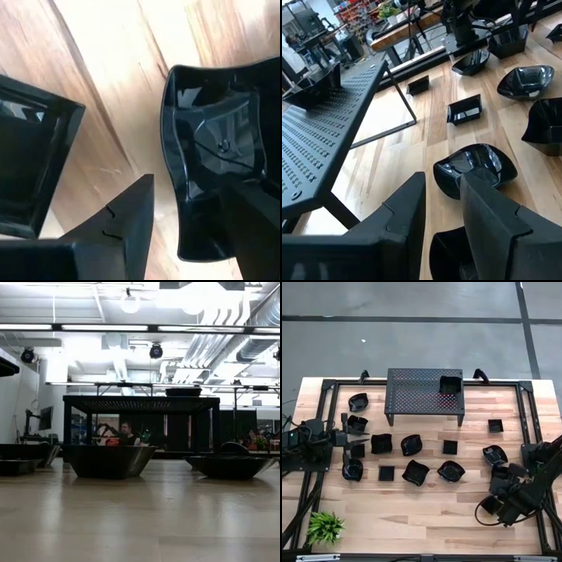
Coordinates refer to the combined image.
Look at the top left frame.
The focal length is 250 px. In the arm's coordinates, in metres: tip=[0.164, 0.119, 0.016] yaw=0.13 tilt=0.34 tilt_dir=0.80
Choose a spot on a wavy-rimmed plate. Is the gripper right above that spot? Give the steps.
Wavy-rimmed plate: pixel (255, 140)
Going straight down, the gripper lands at: (188, 180)
Error right in the picture ≈ 0.033 m
Error up in the picture ≈ 0.017 m
Picture right, in the arm's axes = (cos(yaw), sin(yaw)) = (cos(0.13), sin(0.13)) = (0.992, 0.130)
Picture up, in the arm's axes = (-sin(yaw), cos(yaw)) = (-0.130, 0.992)
Move = error right × picture right + error up × picture up = 0.033 × (0.992, 0.130) + 0.017 × (-0.130, 0.992) = (0.031, 0.021) m
Target = tip + move = (0.164, 0.119) + (0.031, 0.021) = (0.195, 0.140) m
Length of the move = √(0.031² + 0.021²) = 0.037 m
Lined up (within 0.02 m)? 0.037 ≥ 0.02, so no
